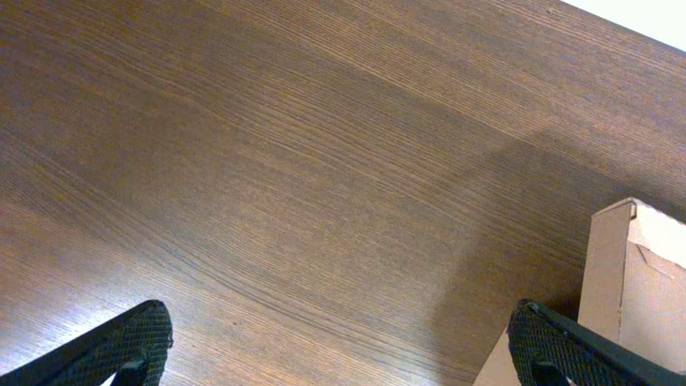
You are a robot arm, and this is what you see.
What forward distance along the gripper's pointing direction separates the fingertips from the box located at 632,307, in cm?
Projected onto the approach axis, the distance from the fingertips to the box located at 632,307 comes to 14.7 cm.
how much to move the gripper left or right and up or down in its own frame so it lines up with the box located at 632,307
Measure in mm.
In the gripper's frame, pointing the fingers straight at the box located at 632,307 calls for a shift of 242 mm right and 140 mm down.
